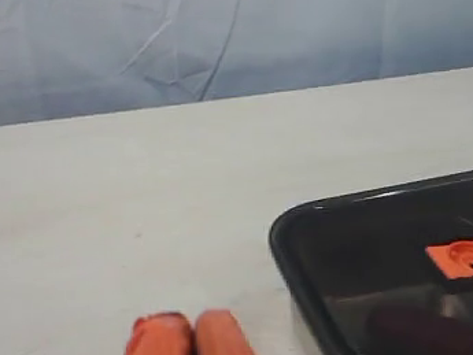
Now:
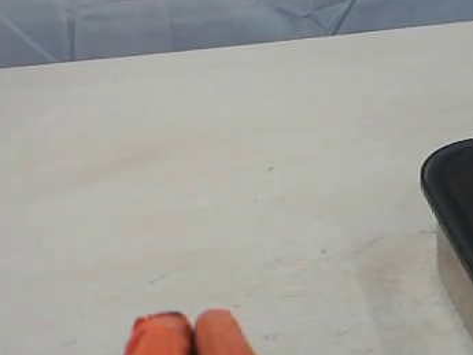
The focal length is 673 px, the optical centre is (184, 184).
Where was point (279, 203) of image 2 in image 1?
[146, 270]
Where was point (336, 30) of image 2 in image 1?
[202, 97]
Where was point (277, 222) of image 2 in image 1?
[145, 289]
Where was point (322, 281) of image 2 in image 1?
hidden
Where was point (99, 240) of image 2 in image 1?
out of view
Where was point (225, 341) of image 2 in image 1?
on the gripper
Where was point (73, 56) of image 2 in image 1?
out of view
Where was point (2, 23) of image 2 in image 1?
out of view
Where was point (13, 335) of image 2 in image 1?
out of view
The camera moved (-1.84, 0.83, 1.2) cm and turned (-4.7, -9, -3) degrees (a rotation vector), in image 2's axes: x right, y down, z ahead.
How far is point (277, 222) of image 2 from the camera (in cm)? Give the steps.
Same point in image 1: (145, 289)
Lens distortion: small
Without the rotation = (145, 289) rotated by (4.7, 9, 3) degrees = (247, 234)
Disparity in x = 247 - 277 = -30 px
Pixels from centre = 247 - 184 = 63 px
Depth = (focal length * move right - pixels from centre * move ahead) / disparity = (673 * (-1.84) - 63 * 1.2) / (-30) = (-1238.32 - 75.6) / (-30) = -1313.92 / (-30) = 43.8 cm
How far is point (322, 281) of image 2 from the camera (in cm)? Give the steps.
Same point in image 1: hidden, so can't triangulate
Depth by eye ≈ 38.9 cm
